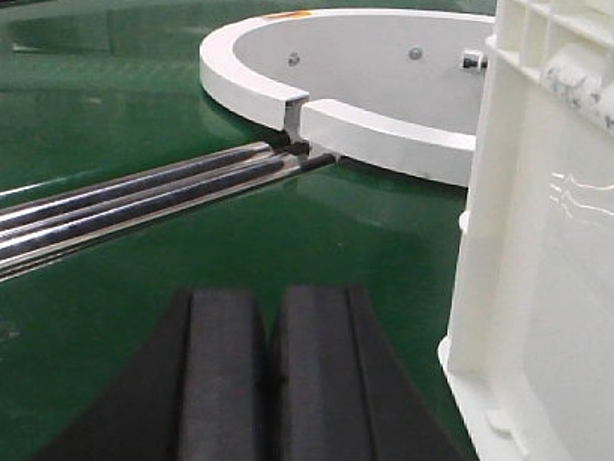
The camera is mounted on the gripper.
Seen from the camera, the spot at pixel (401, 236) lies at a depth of 54.6 centimeters.
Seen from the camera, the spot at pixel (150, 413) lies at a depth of 8.8 centimeters.
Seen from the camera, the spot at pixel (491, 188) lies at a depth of 35.2 centimeters.
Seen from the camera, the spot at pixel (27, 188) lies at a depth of 58.3 centimeters.
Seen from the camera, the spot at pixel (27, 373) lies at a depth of 38.1 centimeters.
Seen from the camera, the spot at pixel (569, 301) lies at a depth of 29.9 centimeters.
